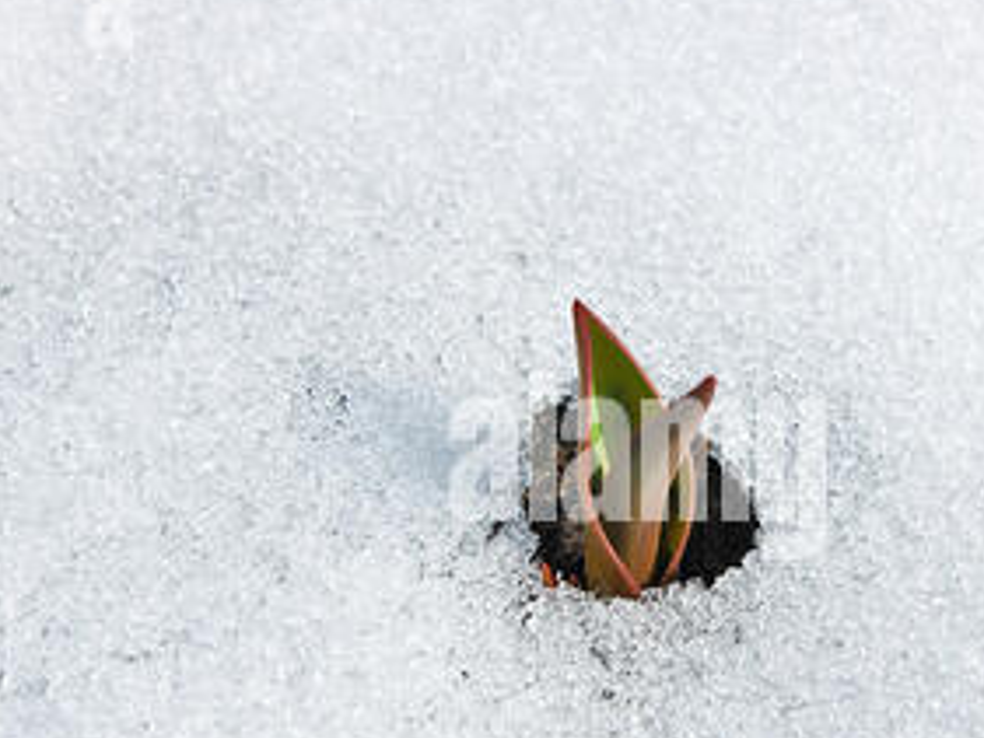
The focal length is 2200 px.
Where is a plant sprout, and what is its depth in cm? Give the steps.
Location: (632, 463)
Edges: (586, 306), (642, 589)
Size in pixels = √((642 - 586)² + (589 - 306)²) = 288 px
Physical size ≈ 7.5 cm
Distance from the camera = focal length · physical size / size in pixels = 2200 · 7.5 / 288 = 57.3 cm
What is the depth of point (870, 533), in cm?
62.4
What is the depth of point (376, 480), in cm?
63.1
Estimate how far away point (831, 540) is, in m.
0.623
